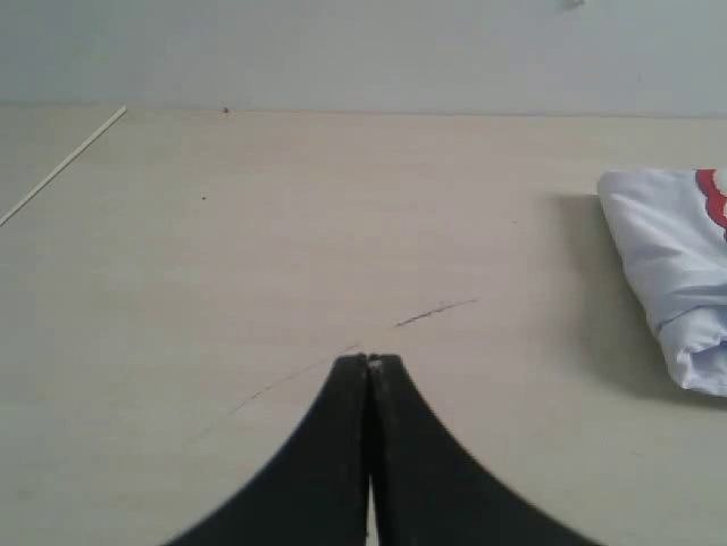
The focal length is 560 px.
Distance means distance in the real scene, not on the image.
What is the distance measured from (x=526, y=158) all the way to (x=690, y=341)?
29.3 centimetres

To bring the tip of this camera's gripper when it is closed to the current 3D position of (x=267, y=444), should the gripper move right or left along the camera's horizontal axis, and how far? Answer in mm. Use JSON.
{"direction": "left", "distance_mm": 53}

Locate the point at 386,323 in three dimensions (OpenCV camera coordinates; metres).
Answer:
(0.017, 0.052, 0.382)

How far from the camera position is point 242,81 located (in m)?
0.663

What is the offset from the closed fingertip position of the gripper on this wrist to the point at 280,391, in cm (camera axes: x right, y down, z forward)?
(-5.0, 5.4, 21.6)

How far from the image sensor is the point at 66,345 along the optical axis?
0.372 m

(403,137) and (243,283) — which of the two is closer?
(243,283)

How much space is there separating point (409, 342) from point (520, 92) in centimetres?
40.1

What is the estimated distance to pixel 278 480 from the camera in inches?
2.85

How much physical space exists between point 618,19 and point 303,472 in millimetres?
641

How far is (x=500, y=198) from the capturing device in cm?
51.3

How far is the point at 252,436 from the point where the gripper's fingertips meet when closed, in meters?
0.215

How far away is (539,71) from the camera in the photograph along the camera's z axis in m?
0.630

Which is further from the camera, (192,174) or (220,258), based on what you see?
(192,174)

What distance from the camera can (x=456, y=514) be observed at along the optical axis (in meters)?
0.063

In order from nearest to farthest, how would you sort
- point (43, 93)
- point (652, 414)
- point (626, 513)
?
1. point (626, 513)
2. point (652, 414)
3. point (43, 93)

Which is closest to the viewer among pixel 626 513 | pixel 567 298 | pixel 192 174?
pixel 626 513

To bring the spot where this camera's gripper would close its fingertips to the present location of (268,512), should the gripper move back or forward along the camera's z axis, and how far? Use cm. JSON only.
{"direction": "back", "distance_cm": 5.5}

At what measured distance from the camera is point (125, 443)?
310 millimetres

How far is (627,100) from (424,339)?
442 millimetres

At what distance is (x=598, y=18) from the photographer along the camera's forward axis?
58.9 centimetres

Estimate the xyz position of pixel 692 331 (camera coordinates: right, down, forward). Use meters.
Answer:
(0.189, 0.048, 0.323)

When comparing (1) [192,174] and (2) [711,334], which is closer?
(2) [711,334]

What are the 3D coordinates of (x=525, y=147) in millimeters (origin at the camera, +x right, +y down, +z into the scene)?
(174, -107, 597)

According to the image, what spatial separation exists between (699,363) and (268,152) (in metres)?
0.437

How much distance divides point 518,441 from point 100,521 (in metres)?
0.216

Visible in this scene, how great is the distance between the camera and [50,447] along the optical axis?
0.309m
